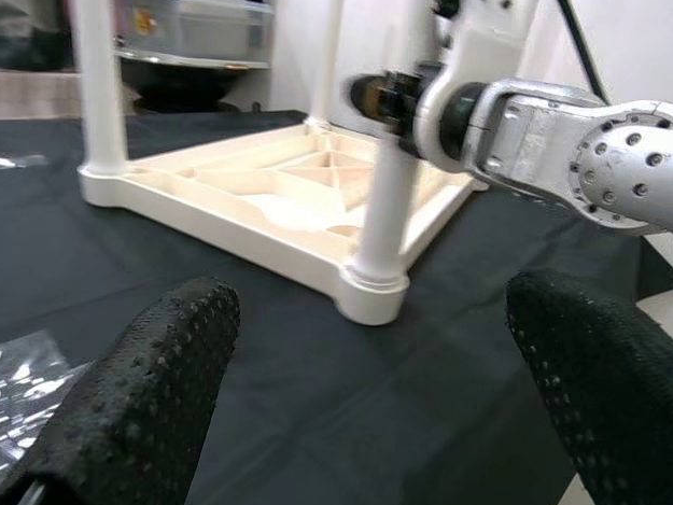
What depth does the camera see the leg at <386, 216> at, in inches? 12.5 inches
How far apart are the spot at pixel <158, 201> and the spot at pixel <309, 281> in real space, point to point, in inches? 6.9 inches
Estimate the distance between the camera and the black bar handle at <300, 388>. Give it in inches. No black bar handle in view
